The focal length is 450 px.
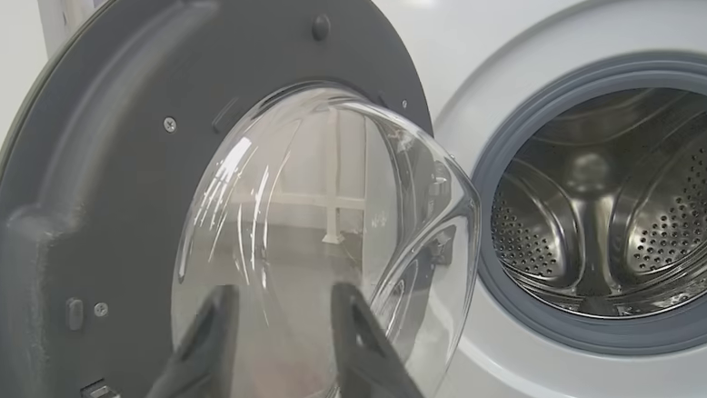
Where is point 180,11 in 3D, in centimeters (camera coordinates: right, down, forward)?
(-9.2, -10.1, 23.2)

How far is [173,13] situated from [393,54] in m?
0.217

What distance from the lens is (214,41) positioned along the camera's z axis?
24.1cm

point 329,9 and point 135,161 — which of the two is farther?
point 329,9

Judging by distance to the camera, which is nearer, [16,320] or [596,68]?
[16,320]

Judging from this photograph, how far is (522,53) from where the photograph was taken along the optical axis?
19.92 inches

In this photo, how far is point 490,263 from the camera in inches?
22.25

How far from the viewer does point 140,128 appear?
0.210 meters

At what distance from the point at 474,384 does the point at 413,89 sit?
39.6 cm

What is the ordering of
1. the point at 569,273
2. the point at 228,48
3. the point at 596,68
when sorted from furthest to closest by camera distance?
the point at 569,273, the point at 596,68, the point at 228,48

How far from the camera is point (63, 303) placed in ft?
0.610

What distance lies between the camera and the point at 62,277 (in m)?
0.185

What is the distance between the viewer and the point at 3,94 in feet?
3.520

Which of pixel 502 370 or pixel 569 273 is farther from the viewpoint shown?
pixel 569 273

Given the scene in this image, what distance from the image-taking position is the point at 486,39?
1.636ft

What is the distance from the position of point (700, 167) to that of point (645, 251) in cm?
15.1

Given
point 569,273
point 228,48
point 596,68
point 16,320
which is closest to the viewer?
point 16,320

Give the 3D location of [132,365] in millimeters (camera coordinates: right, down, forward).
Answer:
(-120, 91, 222)

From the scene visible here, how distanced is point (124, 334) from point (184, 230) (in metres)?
0.064

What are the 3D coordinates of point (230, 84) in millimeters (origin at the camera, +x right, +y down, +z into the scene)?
(-71, -67, 254)

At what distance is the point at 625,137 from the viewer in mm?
759

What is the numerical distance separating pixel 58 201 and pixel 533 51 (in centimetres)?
47.6

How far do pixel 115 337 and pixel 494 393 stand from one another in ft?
1.705
